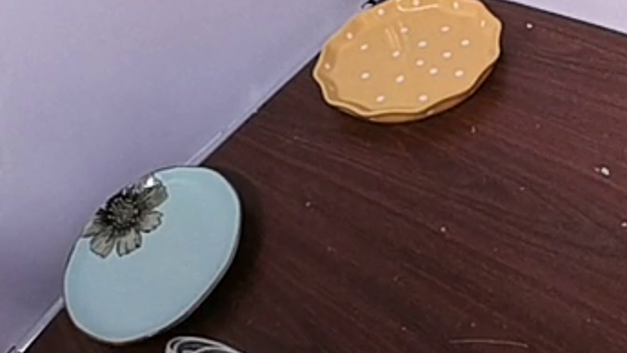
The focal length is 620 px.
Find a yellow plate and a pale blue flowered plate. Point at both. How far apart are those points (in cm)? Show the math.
Yellow plate: at (408, 57), depth ≈ 62.0 cm
Pale blue flowered plate: at (153, 255), depth ≈ 56.6 cm
Difference in the image plane ≈ 31.8 cm
Depth difference = 62.0 - 56.6 = 5.4 cm
Straight-line distance = sqrt(difference in the image plane^2 + depth difference^2) = sqrt(31.8^2 + 5.4^2) = 32.3 cm
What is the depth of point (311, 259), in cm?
51.4
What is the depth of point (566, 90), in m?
0.54
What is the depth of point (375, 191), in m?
0.54
